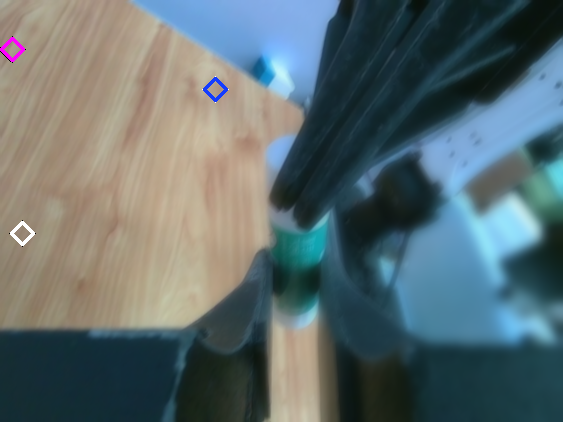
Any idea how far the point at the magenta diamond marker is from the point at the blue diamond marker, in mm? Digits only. 236
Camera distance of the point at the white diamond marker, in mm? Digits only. 285
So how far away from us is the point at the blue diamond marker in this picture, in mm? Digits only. 540
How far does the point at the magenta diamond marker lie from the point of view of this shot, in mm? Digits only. 365
